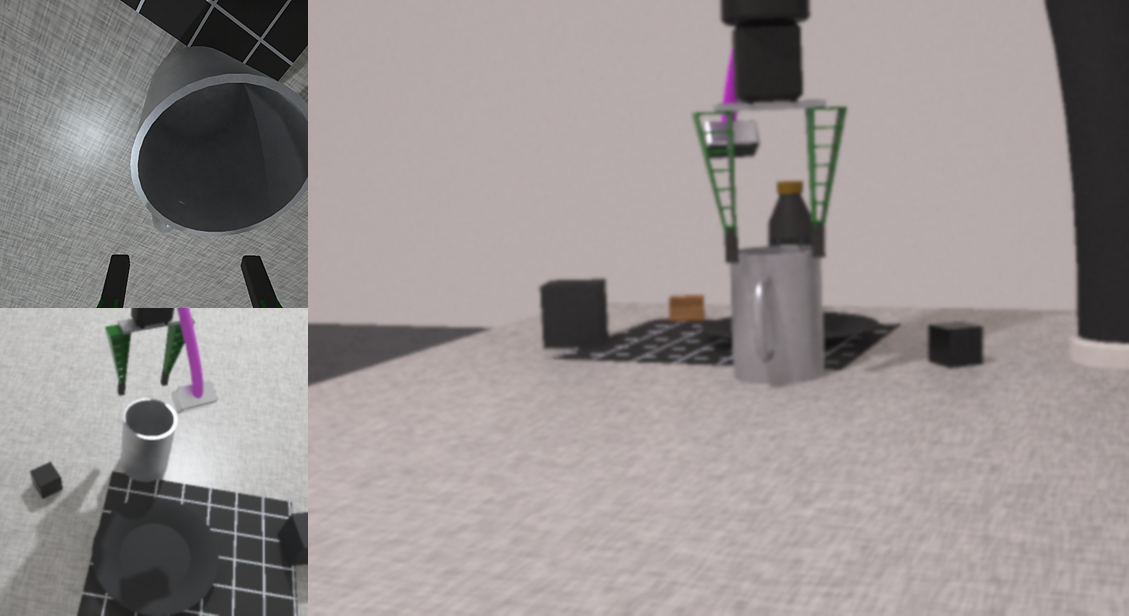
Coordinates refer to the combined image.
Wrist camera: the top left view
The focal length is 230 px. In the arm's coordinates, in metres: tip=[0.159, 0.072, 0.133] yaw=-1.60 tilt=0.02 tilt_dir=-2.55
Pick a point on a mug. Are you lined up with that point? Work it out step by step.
Mug: pixel (221, 145)
Where the gripper would land: (177, 160)
Gap right in the image ≈ 0.033 m
Gap up in the image ≈ 0.029 m
Image right, in the arm's axes = (cos(yaw), sin(yaw)) = (cos(-1.60), sin(-1.60)) = (-0.029, -1.000)
Image up, in the arm's axes = (-sin(yaw), cos(yaw)) = (1.000, -0.029)
Move = gap right × image right + gap up × image up = 0.033 × (-0.029, -1.000) + 0.029 × (1.000, -0.029) = (0.028, -0.034) m
Target = tip + move = (0.159, 0.072) + (0.028, -0.034) = (0.187, 0.038) m
Length of the move = √(0.028² + (-0.034)²) = 0.044 m
Lined up (within 0.02 m)? 0.044 ≥ 0.02, so no
